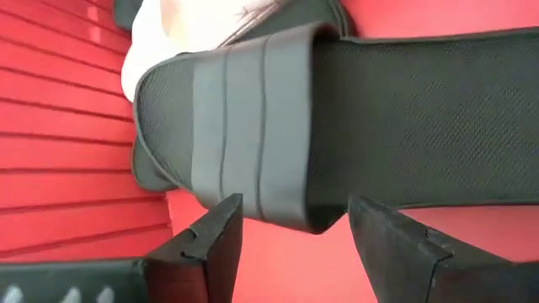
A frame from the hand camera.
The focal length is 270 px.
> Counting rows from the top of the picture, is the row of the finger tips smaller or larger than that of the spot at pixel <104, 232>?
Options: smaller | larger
smaller
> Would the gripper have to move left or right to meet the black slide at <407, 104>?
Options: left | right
right
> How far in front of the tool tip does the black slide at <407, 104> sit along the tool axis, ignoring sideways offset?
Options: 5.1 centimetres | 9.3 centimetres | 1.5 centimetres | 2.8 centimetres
5.1 centimetres
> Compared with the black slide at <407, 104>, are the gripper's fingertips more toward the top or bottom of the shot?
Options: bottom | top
bottom
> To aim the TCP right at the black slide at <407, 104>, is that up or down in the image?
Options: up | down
up
